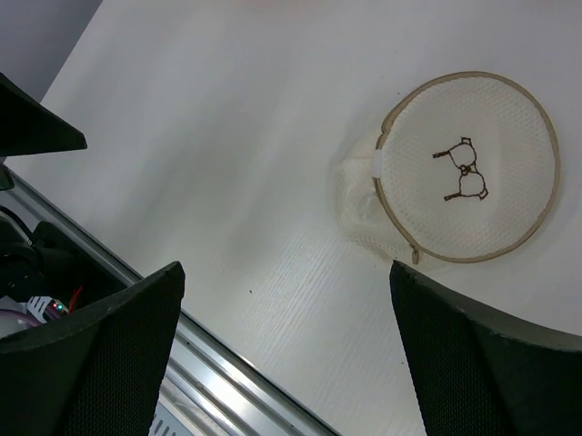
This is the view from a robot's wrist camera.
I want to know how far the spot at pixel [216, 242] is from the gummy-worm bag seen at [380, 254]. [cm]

I can't tell, because I don't see any gummy-worm bag.

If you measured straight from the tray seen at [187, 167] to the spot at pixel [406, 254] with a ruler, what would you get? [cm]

No tray in view, so I can't say.

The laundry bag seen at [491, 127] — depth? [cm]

About 30.4 centimeters

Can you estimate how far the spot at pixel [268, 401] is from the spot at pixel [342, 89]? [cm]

About 36.1 centimeters

